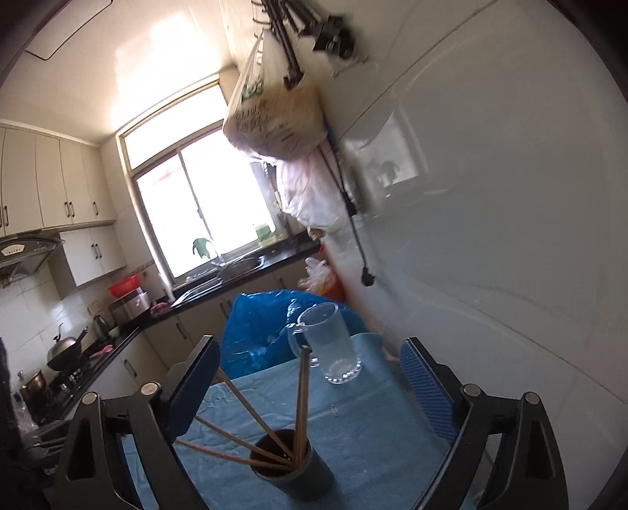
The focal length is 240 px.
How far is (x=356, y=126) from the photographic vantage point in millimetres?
358

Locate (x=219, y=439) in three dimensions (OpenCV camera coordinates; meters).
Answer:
(-0.184, 0.341, 0.380)

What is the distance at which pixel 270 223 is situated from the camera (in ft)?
6.586

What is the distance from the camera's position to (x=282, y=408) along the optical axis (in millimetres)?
428

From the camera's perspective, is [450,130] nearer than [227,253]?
Yes

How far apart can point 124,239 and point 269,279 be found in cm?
155.2

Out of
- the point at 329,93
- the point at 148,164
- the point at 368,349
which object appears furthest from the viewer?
the point at 148,164

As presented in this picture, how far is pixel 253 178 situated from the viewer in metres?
1.904

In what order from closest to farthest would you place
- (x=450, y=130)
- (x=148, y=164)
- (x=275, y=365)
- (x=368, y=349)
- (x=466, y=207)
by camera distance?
(x=450, y=130) < (x=466, y=207) < (x=368, y=349) < (x=275, y=365) < (x=148, y=164)

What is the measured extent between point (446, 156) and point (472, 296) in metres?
0.173

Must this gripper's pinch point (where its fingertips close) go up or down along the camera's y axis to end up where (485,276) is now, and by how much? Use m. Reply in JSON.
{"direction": "up", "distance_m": 0.032}

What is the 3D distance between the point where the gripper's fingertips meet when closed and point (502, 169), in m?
0.203

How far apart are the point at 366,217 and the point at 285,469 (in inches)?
19.88

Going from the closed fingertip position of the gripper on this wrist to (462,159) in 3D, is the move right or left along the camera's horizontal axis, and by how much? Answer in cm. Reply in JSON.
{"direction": "right", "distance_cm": 14.8}

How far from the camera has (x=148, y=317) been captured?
149.1 cm

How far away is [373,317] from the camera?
0.873 m

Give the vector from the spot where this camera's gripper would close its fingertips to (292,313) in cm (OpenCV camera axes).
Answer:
(-5.2, 8.4, 57.2)

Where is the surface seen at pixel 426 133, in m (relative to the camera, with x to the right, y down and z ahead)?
(0.130, -0.154, 0.211)

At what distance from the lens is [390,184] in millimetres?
354

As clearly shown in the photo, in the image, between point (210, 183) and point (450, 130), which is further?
point (210, 183)

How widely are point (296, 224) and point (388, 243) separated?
148.4cm

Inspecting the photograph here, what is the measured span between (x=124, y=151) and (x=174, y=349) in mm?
1966

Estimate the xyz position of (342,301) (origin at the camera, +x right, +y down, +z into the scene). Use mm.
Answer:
(183, 163, 1327)

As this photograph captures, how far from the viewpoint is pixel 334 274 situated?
1.308 m

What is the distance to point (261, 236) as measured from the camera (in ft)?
6.542

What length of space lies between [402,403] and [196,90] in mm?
2637

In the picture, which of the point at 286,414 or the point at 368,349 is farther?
the point at 368,349
